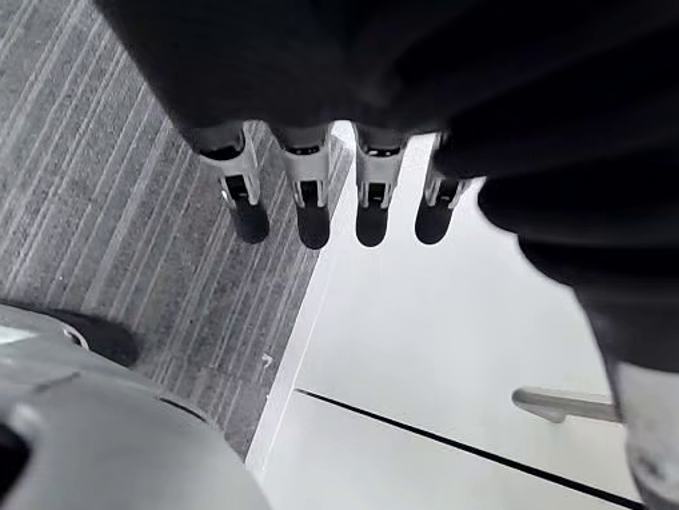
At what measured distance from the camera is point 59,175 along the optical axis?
20.66 inches

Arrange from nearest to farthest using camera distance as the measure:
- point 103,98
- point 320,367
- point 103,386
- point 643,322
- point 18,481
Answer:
point 643,322 → point 18,481 → point 103,386 → point 320,367 → point 103,98

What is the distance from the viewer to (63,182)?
52.6 centimetres

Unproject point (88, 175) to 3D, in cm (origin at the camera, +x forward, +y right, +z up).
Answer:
(53.7, -31.4, 9.8)

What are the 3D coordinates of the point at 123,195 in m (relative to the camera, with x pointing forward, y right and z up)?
(0.549, -0.279, 0.076)

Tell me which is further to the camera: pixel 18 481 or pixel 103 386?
pixel 103 386

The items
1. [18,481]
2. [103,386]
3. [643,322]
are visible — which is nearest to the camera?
[643,322]

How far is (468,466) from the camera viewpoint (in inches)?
8.12

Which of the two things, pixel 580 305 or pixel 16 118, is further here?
pixel 16 118

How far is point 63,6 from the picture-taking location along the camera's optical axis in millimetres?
553

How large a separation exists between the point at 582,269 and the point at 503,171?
22mm

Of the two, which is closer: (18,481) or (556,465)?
(18,481)

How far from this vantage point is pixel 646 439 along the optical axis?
9.8cm

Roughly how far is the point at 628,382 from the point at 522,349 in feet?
0.406

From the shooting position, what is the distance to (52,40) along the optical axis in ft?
1.783

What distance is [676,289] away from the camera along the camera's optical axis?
0.062 m

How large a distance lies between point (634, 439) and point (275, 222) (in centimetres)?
55.8

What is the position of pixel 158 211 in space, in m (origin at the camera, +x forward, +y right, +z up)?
(0.562, -0.241, 0.057)

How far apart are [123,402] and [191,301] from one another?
1.267 feet

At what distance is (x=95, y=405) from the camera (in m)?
0.176

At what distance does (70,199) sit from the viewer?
525 millimetres

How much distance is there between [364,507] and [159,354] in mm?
368

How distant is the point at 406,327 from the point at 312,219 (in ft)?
0.631
